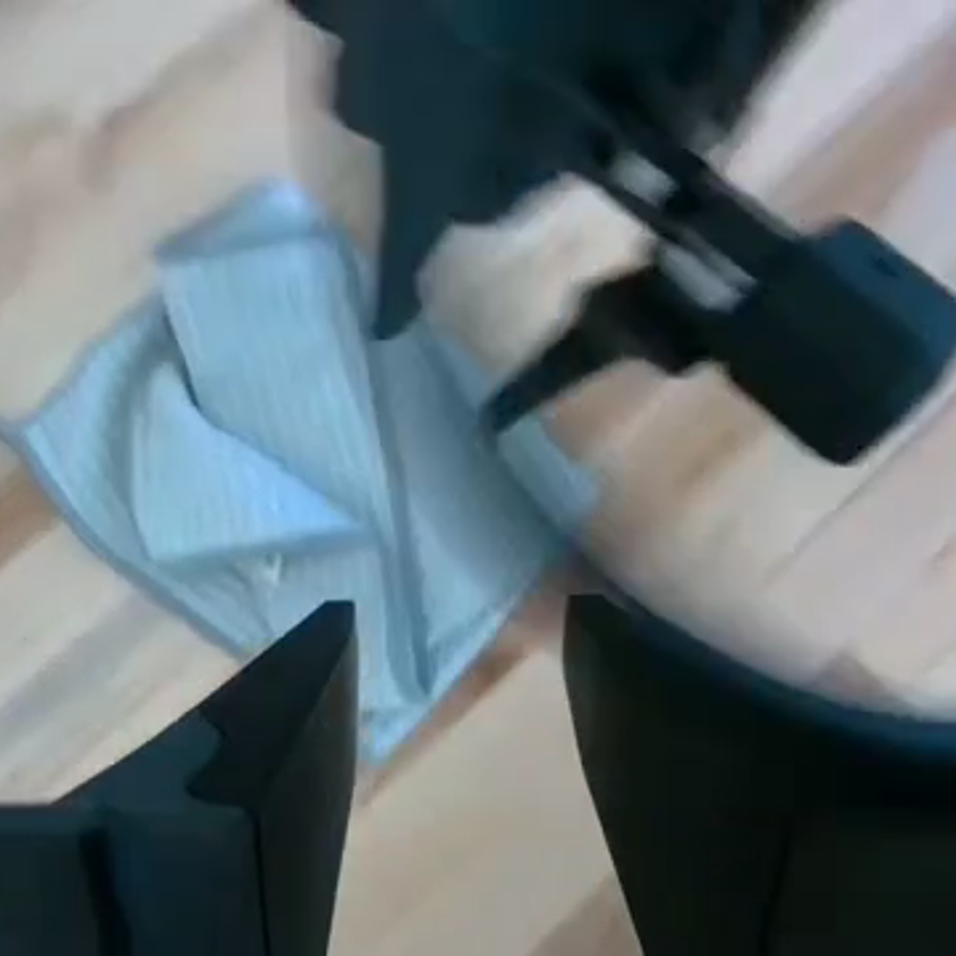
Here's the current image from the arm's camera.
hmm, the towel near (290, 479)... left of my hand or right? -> Left
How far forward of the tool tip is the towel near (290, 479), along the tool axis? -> 251 mm
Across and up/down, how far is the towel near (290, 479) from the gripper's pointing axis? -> Left by 48 mm; down by 67 mm
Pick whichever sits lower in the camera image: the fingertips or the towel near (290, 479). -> The fingertips
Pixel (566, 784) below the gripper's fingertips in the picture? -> Yes
